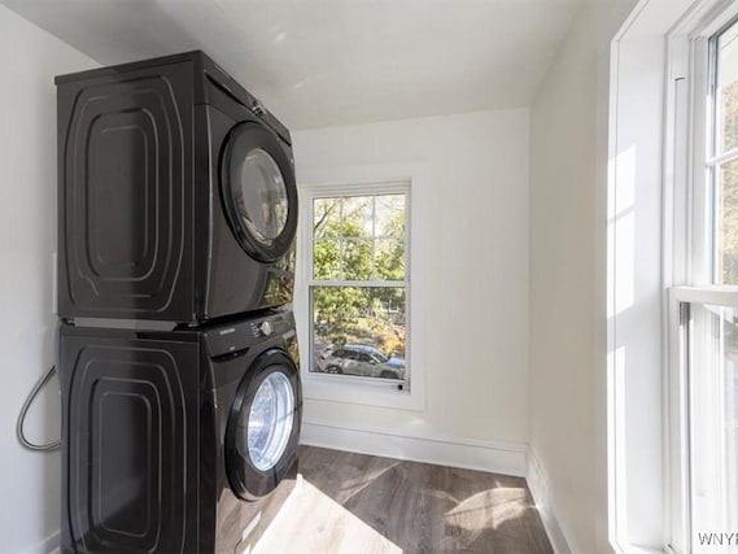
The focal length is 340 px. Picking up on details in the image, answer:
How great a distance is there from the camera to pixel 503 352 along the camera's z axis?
2179mm

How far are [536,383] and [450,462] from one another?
77 cm

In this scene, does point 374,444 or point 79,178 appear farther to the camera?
point 374,444

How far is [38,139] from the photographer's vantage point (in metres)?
1.41

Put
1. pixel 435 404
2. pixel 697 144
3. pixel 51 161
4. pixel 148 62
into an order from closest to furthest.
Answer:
pixel 697 144, pixel 148 62, pixel 51 161, pixel 435 404

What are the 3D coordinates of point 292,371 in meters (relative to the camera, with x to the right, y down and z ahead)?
(-0.37, 0.45, 1.61)

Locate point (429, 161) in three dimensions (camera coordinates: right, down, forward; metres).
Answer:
(0.40, -0.77, 2.27)

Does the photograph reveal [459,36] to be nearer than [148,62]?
No

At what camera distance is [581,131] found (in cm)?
132

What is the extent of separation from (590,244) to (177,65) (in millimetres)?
1549

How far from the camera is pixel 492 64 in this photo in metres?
1.70

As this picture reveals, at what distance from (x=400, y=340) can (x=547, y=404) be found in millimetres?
1000

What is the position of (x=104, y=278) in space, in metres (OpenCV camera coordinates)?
(-0.99, 0.01, 1.23)

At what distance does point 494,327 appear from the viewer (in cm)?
219

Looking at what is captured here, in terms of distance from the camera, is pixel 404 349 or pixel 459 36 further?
pixel 404 349

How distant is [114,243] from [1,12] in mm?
1022

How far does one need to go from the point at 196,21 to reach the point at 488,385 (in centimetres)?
242

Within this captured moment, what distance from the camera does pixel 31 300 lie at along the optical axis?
4.59 feet

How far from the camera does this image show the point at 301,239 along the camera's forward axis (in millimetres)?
2570

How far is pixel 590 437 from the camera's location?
1208 millimetres

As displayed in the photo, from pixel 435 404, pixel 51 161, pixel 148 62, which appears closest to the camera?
pixel 148 62

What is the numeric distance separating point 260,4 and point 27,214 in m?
1.28

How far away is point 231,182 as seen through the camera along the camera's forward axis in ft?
3.96
